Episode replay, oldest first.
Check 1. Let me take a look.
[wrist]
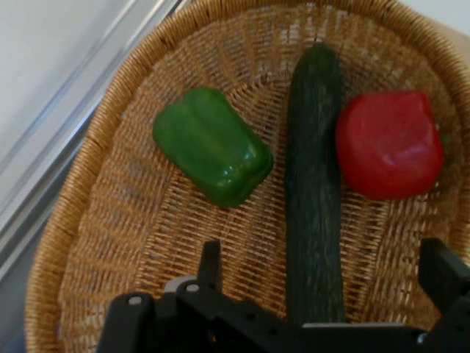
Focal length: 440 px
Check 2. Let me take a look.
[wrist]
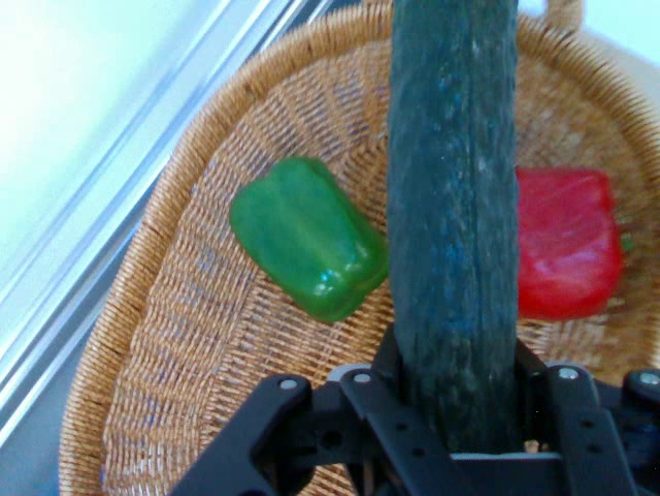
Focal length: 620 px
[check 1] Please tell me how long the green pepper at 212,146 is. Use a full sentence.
The physical length of the green pepper at 212,146 comes to roughly 86 mm.
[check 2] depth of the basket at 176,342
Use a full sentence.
Seen from the camera, the basket at 176,342 lies at a depth of 363 mm.
